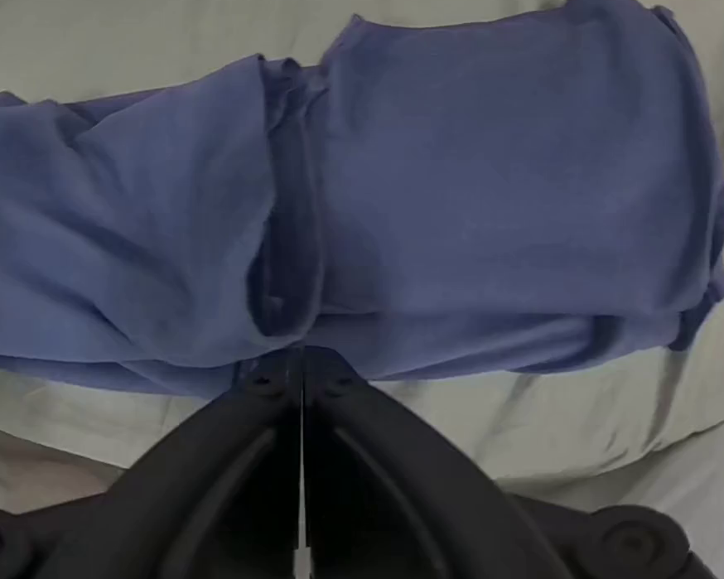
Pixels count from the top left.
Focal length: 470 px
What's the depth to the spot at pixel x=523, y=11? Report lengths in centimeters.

approximately 22.3 cm

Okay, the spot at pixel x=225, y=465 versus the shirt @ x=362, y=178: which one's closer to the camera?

the spot at pixel x=225, y=465

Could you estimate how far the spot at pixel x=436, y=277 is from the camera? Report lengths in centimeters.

approximately 16.8 cm

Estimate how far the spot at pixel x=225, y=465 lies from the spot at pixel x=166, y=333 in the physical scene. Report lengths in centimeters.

approximately 11.4 cm

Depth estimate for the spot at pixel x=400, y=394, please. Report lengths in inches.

approximately 7.6 in

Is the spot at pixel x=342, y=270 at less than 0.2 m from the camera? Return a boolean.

true

